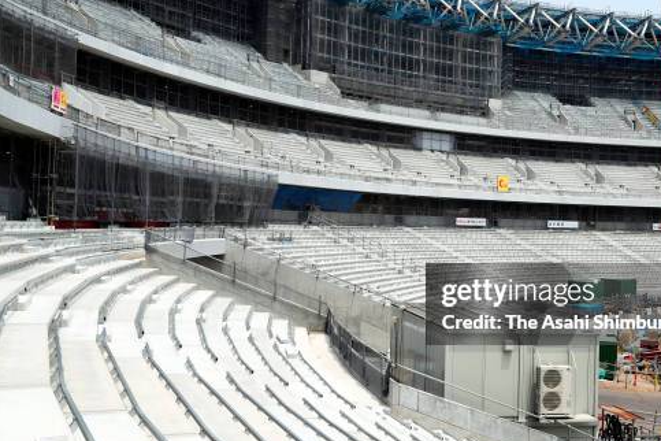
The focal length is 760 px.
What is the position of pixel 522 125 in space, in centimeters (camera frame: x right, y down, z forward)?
(1430, -710, 5628)

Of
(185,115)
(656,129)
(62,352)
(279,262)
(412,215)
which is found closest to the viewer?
(62,352)

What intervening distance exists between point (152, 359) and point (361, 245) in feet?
87.6

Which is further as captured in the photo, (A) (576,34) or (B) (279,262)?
(A) (576,34)

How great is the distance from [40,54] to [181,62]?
15664 mm

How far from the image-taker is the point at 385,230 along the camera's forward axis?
44.9 m

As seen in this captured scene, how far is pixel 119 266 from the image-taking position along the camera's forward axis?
18341 mm

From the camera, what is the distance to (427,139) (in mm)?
54578

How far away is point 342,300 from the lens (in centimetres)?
2272

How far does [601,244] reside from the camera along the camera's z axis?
51.0m

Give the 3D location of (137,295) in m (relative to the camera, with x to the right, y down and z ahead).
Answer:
(-3.77, 1.46, 14.98)

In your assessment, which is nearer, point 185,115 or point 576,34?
point 185,115

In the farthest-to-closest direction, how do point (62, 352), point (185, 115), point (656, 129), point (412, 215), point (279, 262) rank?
point (656, 129)
point (412, 215)
point (185, 115)
point (279, 262)
point (62, 352)

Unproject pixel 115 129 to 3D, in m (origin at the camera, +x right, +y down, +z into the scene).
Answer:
(-7.72, -3.28, 27.50)

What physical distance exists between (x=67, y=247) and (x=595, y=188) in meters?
45.1

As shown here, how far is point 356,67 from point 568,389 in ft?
129

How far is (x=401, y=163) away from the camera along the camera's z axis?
50505 mm

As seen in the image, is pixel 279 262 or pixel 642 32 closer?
pixel 279 262

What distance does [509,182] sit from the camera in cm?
5353

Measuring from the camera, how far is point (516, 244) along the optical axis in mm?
47452

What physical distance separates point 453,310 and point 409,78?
40412mm

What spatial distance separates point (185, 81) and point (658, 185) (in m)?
37.9

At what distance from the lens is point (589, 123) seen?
2363 inches
